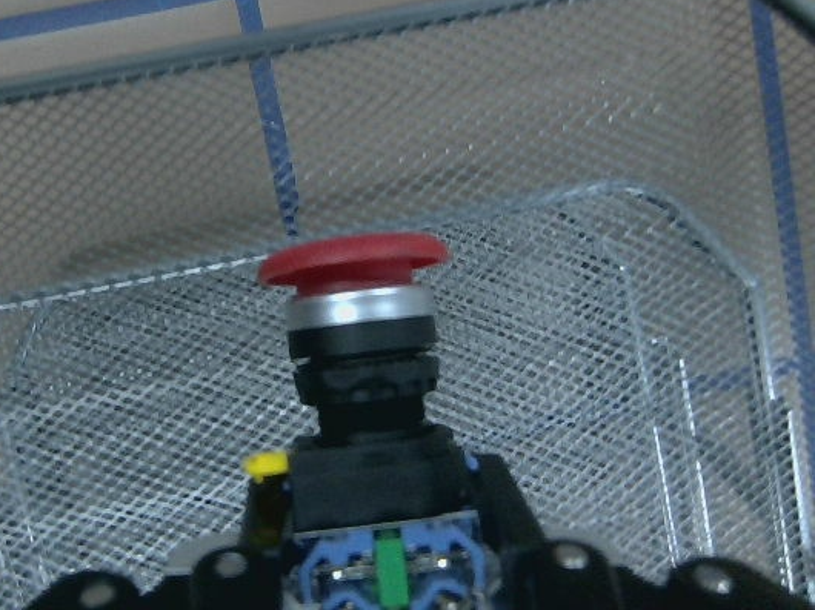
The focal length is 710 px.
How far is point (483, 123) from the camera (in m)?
0.34
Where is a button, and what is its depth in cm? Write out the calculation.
Pixel: (354, 275)
Opposite edges: (258, 274), (446, 251)
Span in pixels = √((446 - 258)² + (274 - 251)²) = 189 px
Actual span ≈ 4.4 cm
Distance from the camera = focal length · actual span / span in pixels = 710 · 4.4 / 189 = 16.5 cm
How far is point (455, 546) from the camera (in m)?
0.14
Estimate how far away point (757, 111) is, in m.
0.34
